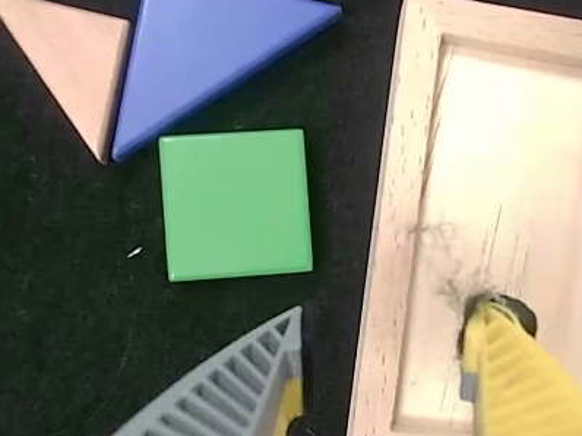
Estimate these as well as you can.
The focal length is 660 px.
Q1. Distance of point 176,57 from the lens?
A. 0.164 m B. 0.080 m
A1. A.

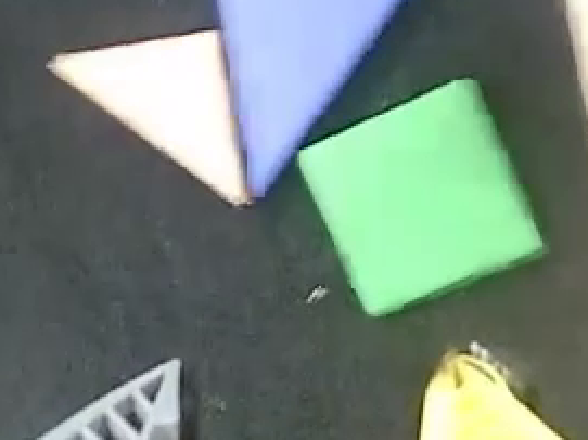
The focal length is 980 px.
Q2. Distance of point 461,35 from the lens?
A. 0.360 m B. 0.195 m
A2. B.

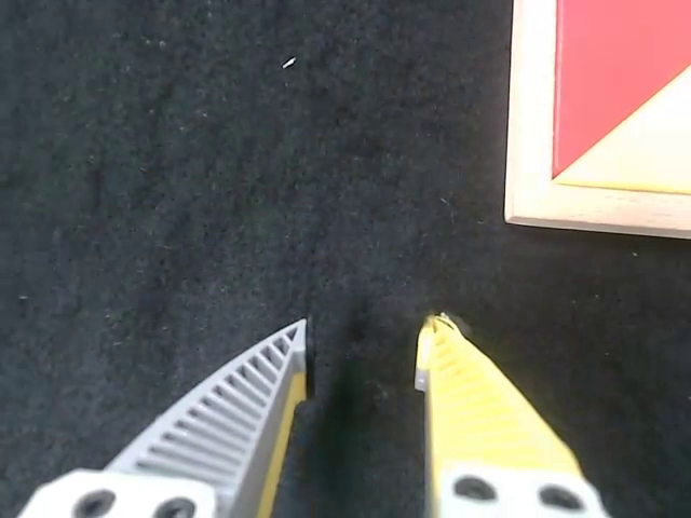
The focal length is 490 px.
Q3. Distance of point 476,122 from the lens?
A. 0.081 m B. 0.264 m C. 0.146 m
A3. C.

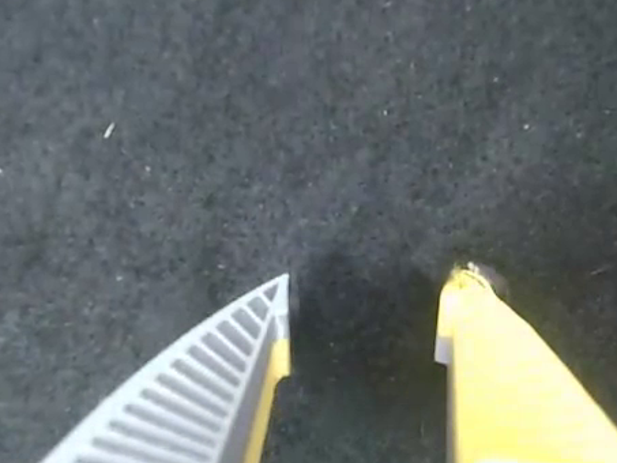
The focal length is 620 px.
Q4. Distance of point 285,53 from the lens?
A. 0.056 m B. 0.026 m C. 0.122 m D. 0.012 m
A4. C.

